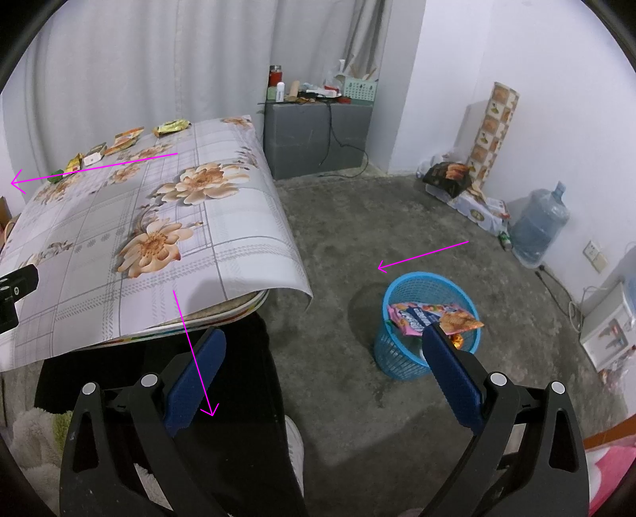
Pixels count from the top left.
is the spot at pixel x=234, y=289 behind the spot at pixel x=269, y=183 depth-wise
nope
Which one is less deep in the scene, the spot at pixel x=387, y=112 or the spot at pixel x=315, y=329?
spot at pixel x=315, y=329
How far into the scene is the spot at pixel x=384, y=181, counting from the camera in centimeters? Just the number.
134.4
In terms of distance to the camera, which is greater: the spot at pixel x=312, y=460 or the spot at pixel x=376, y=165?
spot at pixel x=376, y=165
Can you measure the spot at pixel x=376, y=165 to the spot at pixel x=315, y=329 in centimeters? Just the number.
113.2
